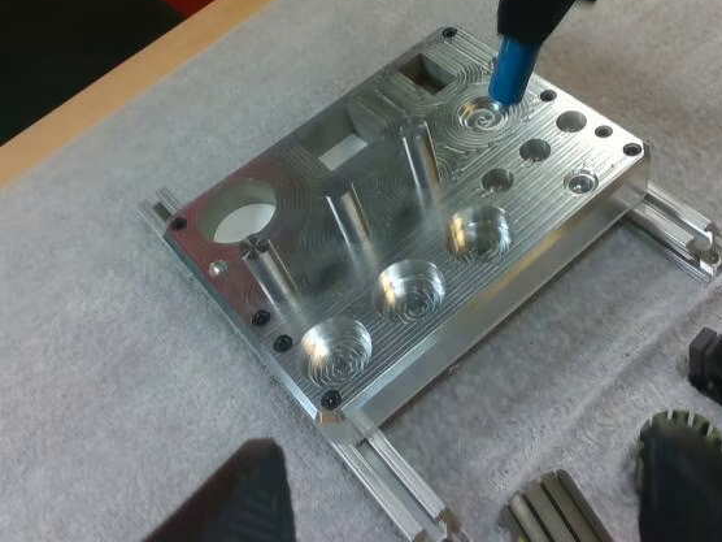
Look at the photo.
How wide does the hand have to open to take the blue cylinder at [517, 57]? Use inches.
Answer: approx. 0.6 in
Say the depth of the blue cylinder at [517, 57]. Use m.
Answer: approx. 0.333 m
